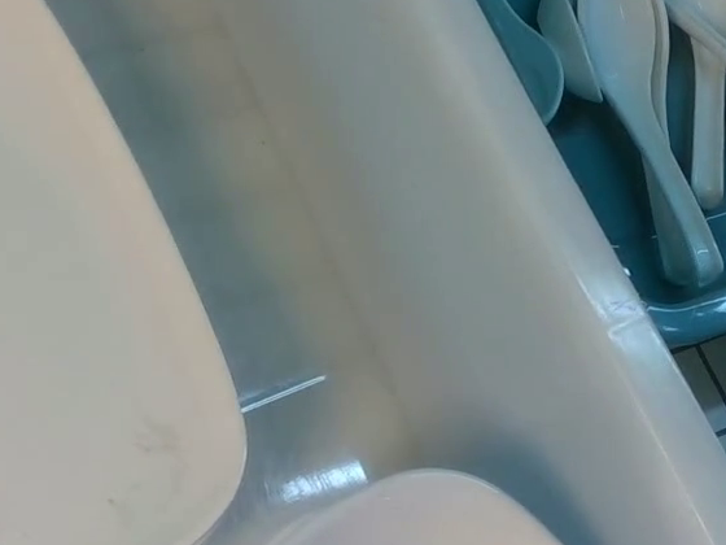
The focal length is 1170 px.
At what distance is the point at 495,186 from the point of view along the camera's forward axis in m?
0.346

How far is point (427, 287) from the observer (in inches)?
15.95

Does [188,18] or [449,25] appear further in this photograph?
[188,18]

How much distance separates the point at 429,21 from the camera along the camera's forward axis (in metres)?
0.357

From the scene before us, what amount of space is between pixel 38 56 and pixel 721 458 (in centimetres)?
26.8

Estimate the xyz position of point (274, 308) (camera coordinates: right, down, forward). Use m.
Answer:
(-0.034, 0.014, 0.459)

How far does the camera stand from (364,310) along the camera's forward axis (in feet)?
1.506

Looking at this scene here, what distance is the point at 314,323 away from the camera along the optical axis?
0.460 meters

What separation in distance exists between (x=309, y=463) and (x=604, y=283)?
15.5 centimetres

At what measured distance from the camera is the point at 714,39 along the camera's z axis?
53.1 centimetres

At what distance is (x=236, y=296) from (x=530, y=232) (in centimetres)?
15.5

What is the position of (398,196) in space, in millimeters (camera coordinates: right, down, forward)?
(12, -26, 403)

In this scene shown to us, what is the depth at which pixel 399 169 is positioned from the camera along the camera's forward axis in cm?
39.6

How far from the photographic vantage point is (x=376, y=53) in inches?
15.10

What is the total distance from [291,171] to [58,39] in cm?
10.4

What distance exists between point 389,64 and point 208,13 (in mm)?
145

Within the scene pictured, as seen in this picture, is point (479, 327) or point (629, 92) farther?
point (629, 92)

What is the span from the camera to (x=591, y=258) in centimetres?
33.5

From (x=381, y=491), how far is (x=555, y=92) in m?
0.213

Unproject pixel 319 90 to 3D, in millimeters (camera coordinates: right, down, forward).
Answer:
(-16, -67, 433)

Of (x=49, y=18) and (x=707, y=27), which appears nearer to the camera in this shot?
(x=49, y=18)
